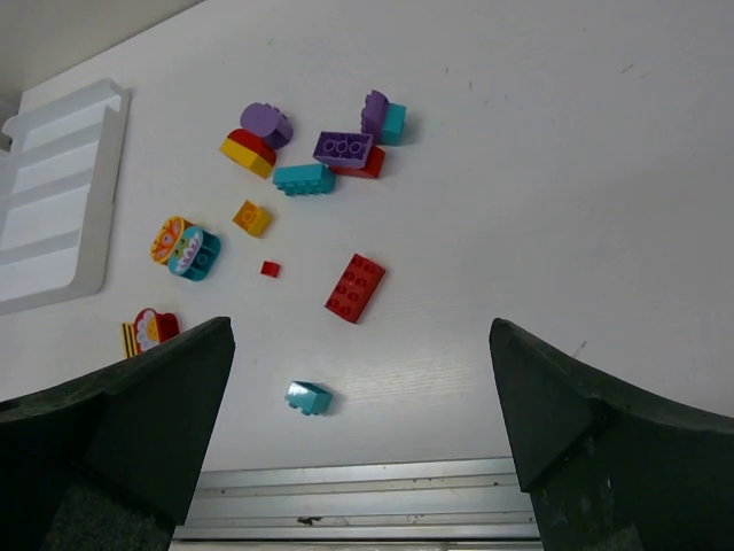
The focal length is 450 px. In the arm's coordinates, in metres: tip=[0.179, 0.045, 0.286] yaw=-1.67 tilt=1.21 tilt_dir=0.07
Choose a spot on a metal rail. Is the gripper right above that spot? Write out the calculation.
Metal rail: at (367, 505)
Spot straight below the gripper: (498, 381)
Offset right in the image: about -0.128 m
Offset up in the image: about -0.109 m
Image right, in the arm's axes = (cos(yaw), sin(yaw)) = (cos(-1.67), sin(-1.67)) = (-0.099, -0.995)
Image up, in the arm's axes = (-sin(yaw), cos(yaw)) = (0.995, -0.099)
Move = offset right * image right + offset up * image up = -0.128 * (-0.099, -0.995) + (-0.109) * (0.995, -0.099) = (-0.096, 0.138) m
New position = tip + move = (0.179, 0.045) + (-0.096, 0.138) = (0.083, 0.183) m
Distance to move = sqrt((-0.096)^2 + 0.138^2) = 0.168 m
Lined up (within 0.02 m)? 0.168 >= 0.02, so no
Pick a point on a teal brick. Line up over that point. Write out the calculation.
Teal brick: at (307, 397)
Spot straight below the gripper: (498, 381)
Offset right in the image: about -0.171 m
Offset up in the image: about -0.014 m
Image right, in the arm's axes = (cos(yaw), sin(yaw)) = (cos(-1.67), sin(-1.67)) = (-0.099, -0.995)
Image up, in the arm's axes = (-sin(yaw), cos(yaw)) = (0.995, -0.099)
Move = offset right * image right + offset up * image up = -0.171 * (-0.099, -0.995) + (-0.014) * (0.995, -0.099) = (0.003, 0.172) m
New position = tip + move = (0.179, 0.045) + (0.003, 0.172) = (0.182, 0.217) m
Distance to move = sqrt(0.003^2 + 0.172^2) = 0.172 m
Lined up to begin with (within 0.02 m)? 0.172 >= 0.02, so no
